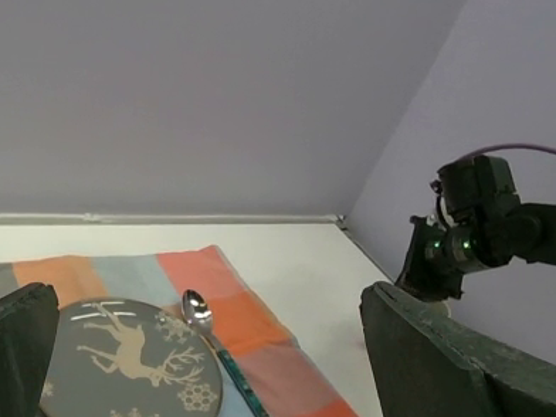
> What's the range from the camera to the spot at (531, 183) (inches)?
I'd estimate 35 in.
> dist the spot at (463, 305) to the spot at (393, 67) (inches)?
I get 17 in.
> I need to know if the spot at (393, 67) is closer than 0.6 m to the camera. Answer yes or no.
no
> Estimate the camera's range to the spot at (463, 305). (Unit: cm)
Close to 98 cm.
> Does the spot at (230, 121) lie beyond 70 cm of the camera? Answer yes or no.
yes
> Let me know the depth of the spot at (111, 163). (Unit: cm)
I'd say 80 cm.
